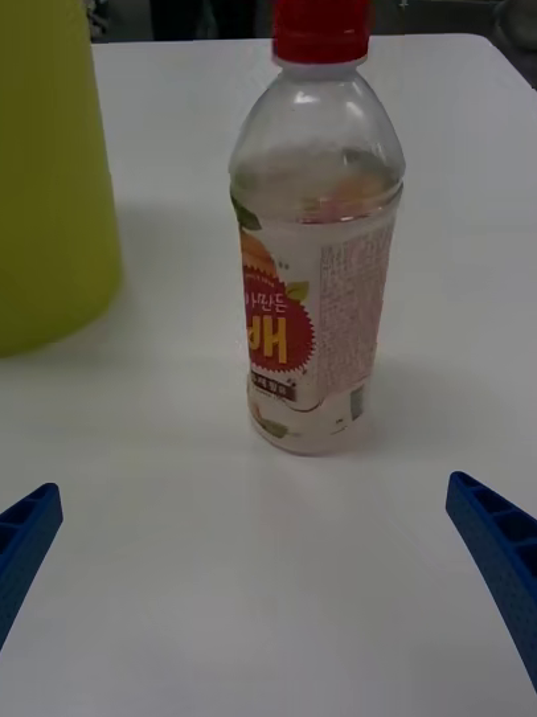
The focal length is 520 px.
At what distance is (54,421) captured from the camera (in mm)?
300

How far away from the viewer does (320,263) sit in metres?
0.197

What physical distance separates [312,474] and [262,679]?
9.8cm

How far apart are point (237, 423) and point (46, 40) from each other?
8.67 inches

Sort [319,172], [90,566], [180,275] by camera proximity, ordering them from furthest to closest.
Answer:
[180,275] > [90,566] > [319,172]

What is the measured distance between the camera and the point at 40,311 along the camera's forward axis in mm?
329

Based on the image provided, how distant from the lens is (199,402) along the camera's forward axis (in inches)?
12.11

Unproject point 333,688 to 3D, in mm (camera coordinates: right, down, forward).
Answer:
(24, 123, 196)

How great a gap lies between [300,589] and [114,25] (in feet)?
9.441

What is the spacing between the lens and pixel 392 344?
13.33 inches

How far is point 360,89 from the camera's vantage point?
178mm

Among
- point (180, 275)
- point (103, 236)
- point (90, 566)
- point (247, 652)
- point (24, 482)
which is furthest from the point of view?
point (180, 275)

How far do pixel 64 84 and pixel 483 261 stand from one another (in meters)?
0.311

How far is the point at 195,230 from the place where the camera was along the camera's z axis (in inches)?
17.50

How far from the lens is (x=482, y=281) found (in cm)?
38.2

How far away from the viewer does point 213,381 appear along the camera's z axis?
32.0 cm

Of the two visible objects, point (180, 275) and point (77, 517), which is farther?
point (180, 275)

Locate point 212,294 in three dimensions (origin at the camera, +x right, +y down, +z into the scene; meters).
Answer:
(-0.042, -0.047, 0.382)

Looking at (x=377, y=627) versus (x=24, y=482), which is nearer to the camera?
(x=377, y=627)

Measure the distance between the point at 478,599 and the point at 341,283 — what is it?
144 millimetres

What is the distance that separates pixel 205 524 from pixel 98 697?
0.081 m

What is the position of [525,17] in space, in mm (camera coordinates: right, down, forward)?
(1109, -1470, 2218)

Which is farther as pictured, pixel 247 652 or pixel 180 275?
pixel 180 275
